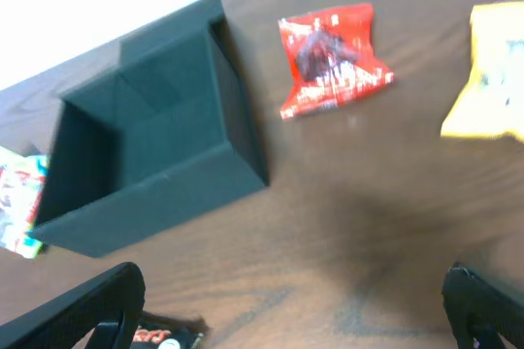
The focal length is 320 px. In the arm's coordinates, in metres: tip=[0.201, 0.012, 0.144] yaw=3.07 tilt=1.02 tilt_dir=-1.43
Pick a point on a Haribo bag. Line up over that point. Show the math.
Haribo bag: at (338, 72)
Where the gripper would land: (365, 334)
Offset right in the picture ≈ 0.006 m (measured parallel to the ground, though from here the point appears left of the landing spot)
Offset up in the picture ≈ 0.225 m
Picture right, in the arm's axes = (cos(yaw), sin(yaw)) = (cos(3.07), sin(3.07)) = (-0.997, 0.072)
Picture up, in the arm's axes = (-sin(yaw), cos(yaw)) = (-0.072, -0.997)
Move = offset right * picture right + offset up * picture up = 0.006 * (-0.997, 0.072) + 0.225 * (-0.072, -0.997) = (-0.022, -0.224) m
New position = tip + move = (0.201, 0.012) + (-0.022, -0.224) = (0.179, -0.212) m
Length of the move = sqrt((-0.022)^2 + (-0.224)^2) = 0.225 m
Lined up before the move (within 0.02 m)? 0.225 >= 0.02, so no
